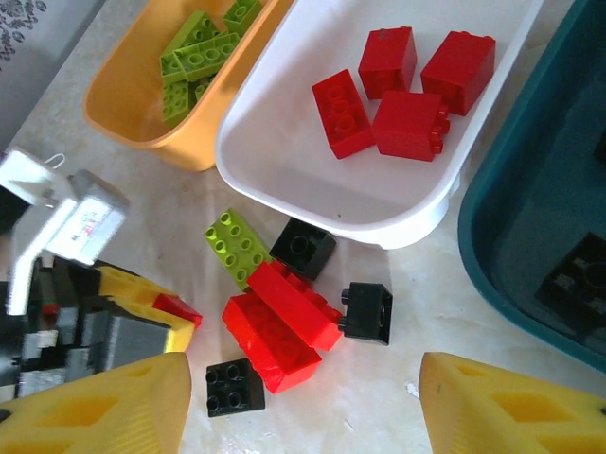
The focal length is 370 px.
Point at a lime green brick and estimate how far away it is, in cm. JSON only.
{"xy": [238, 246], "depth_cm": 27.3}
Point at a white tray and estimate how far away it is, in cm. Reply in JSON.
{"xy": [312, 181], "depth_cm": 28.7}
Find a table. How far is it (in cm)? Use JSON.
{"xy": [417, 303], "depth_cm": 22.7}
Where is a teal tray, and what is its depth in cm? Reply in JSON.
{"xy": [511, 218], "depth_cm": 21.7}
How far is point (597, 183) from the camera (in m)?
0.207
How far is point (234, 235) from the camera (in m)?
0.277
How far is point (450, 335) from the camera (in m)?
0.213
